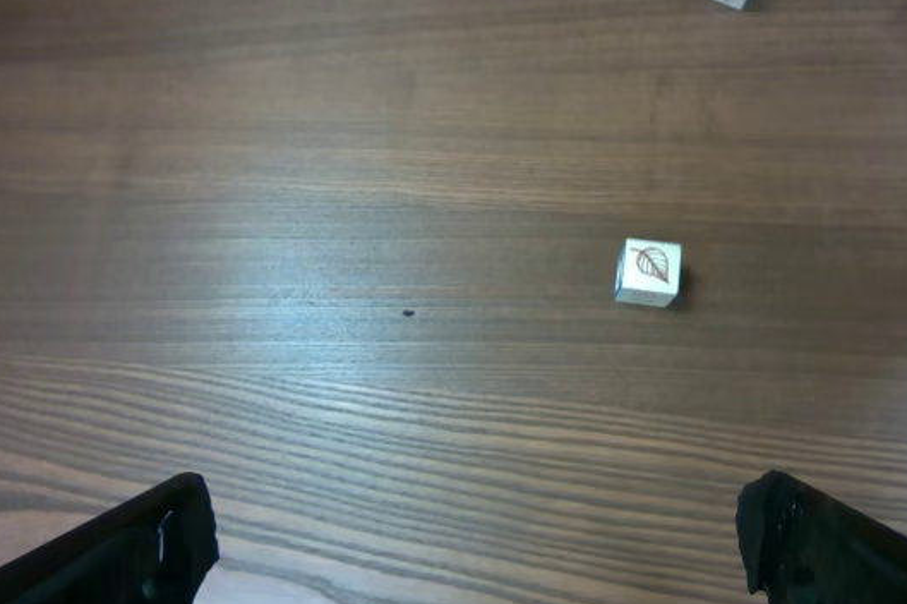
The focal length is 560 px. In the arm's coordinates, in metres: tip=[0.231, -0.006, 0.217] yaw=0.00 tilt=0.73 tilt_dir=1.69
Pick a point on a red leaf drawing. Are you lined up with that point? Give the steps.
Red leaf drawing: pixel (650, 258)
Going straight down, the gripper lands at: (527, 471)
Gap right in the image ≈ 0.070 m
Gap up in the image ≈ 0.113 m
Image right, in the arm's axes = (cos(yaw), sin(yaw)) = (cos(0.00), sin(0.00)) = (1.000, 0.000)
Image up, in the arm's axes = (-sin(yaw), cos(yaw)) = (0.000, 1.000)
Move = gap right × image right + gap up × image up = 0.070 × (1.000, 0.000) + 0.113 × (0.000, 1.000) = (0.070, 0.113) m
Target = tip + move = (0.231, -0.006) + (0.070, 0.113) = (0.301, 0.107) m
Distance to move = √(0.070² + 0.113²) = 0.133 m
Lined up (within 0.02 m)? 0.133 ≥ 0.02, so no
